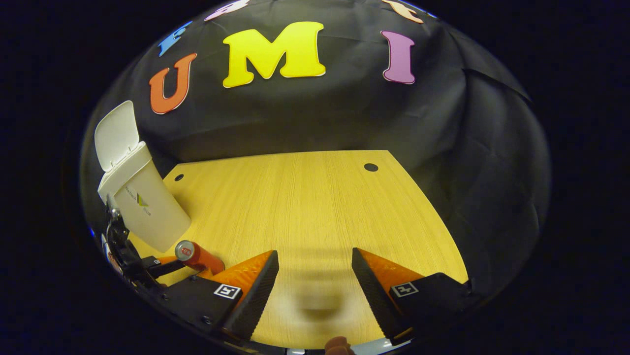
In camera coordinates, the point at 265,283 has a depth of 9.3 centimetres.
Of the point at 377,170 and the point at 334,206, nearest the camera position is the point at 334,206.
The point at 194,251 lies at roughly 18.3 centimetres from the camera.
